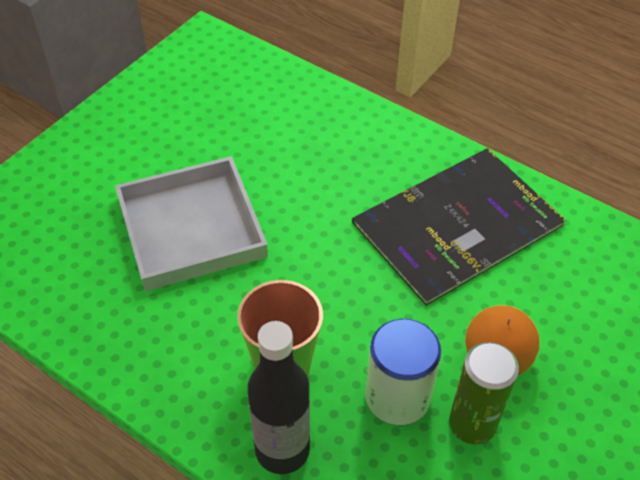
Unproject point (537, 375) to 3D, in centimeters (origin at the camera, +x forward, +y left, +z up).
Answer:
(98.7, -25.1, -15.7)

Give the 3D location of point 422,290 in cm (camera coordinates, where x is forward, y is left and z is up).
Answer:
(104.7, -12.6, -6.2)

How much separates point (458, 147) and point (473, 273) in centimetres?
22.9

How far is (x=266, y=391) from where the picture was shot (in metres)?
0.790

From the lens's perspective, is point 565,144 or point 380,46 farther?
point 380,46

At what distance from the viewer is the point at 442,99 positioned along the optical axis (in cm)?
263.1

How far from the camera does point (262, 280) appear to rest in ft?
3.503

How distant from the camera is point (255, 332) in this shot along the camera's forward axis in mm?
964

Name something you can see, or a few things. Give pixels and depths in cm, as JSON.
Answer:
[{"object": "cup", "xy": [285, 309], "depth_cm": 96.3}, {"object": "tray", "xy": [190, 223], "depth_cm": 112.0}]

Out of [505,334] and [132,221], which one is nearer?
[505,334]

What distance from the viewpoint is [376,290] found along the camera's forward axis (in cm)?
106.0

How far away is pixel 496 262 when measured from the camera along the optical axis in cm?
108.4

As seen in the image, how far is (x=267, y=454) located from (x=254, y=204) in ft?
1.245

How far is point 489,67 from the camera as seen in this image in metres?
2.725

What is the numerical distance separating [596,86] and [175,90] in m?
1.780

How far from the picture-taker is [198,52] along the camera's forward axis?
1337mm

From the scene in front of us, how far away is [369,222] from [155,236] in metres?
0.278

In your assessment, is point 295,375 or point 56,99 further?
point 56,99
